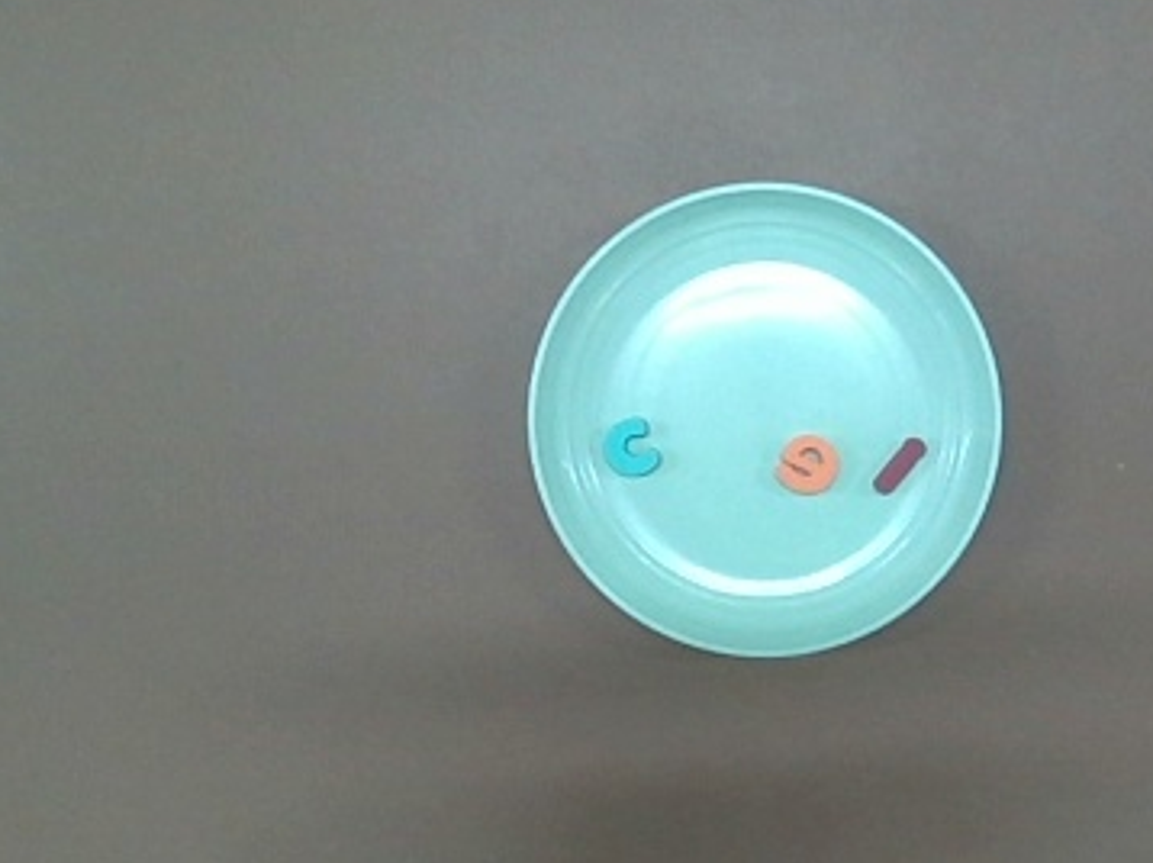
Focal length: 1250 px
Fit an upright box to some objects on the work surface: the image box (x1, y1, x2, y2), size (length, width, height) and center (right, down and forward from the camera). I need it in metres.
mint green plate: [528, 184, 1002, 657], [0.193, 0.192, 0.021], [0.080, -0.004, 0.531] m

